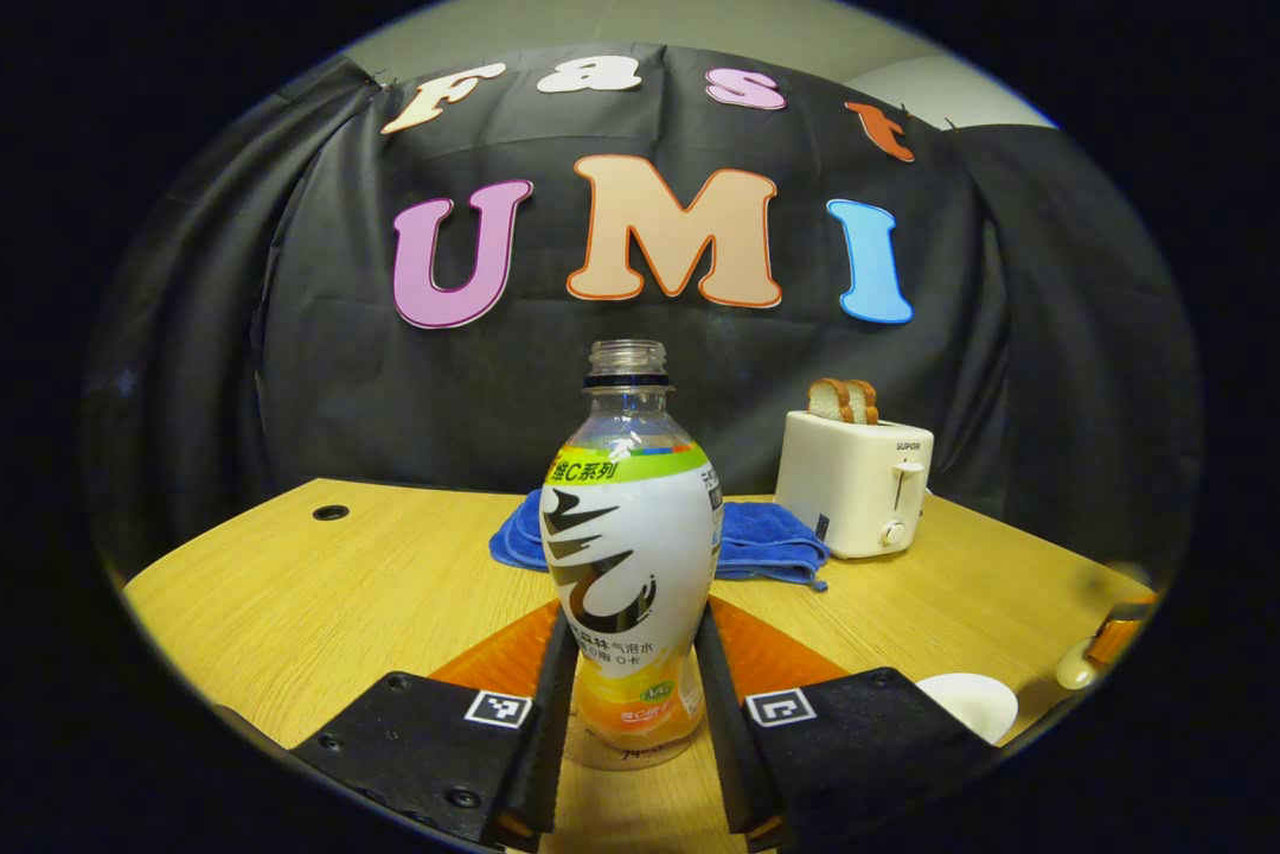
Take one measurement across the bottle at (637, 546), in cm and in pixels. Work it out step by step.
Physical span ≈ 5.0 cm
Endpoints: (543, 546), (720, 546)
Apparent span = 720 - 543 = 177 px
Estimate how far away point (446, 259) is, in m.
0.53
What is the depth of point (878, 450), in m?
0.32
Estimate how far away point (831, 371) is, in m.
0.60
